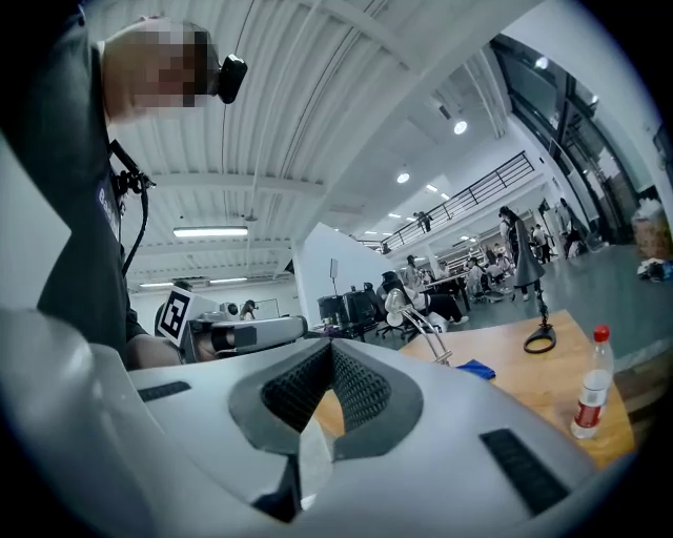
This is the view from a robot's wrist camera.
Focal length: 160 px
The camera's distance to point column 354, row 165 comes out to 6 feet.
Seen from the camera, point column 253, row 158 lies at a depth of 5 feet.
Along the camera's viewing axis, point column 235, row 139 is 4 feet out.
